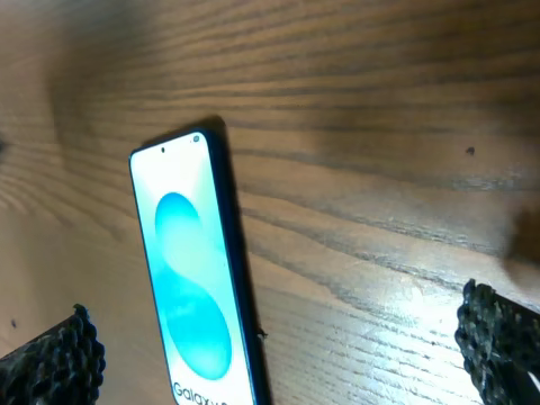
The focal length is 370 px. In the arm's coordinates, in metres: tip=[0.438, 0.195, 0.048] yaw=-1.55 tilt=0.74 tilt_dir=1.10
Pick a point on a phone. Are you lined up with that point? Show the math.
Phone: at (181, 172)
Going straight down, the gripper lands at: (359, 281)
Gap right in the image ≈ -0.089 m
Gap up in the image ≈ 0.040 m
Image right, in the arm's axes = (cos(yaw), sin(yaw)) = (cos(-1.55), sin(-1.55)) = (0.021, -1.000)
Image up, in the arm's axes = (-sin(yaw), cos(yaw)) = (1.000, 0.021)
Move = gap right × image right + gap up × image up = -0.089 × (0.021, -1.000) + 0.040 × (1.000, 0.021) = (0.038, 0.090) m
Target = tip + move = (0.438, 0.195) + (0.038, 0.090) = (0.476, 0.285) m
Length of the move = √(0.038² + 0.090²) = 0.098 m
Lined up (within 0.02 m)? 0.098 ≥ 0.02, so no
